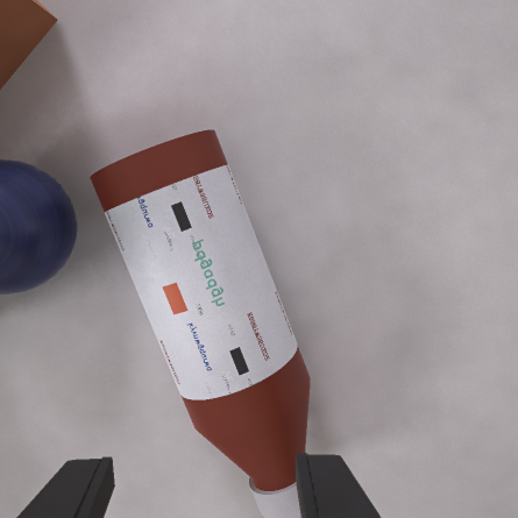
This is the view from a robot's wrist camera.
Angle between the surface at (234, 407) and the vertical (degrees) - 85°
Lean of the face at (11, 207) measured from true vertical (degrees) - 54°
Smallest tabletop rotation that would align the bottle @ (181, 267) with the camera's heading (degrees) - 21°
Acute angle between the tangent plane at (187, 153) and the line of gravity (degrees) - 53°
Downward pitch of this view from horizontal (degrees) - 80°
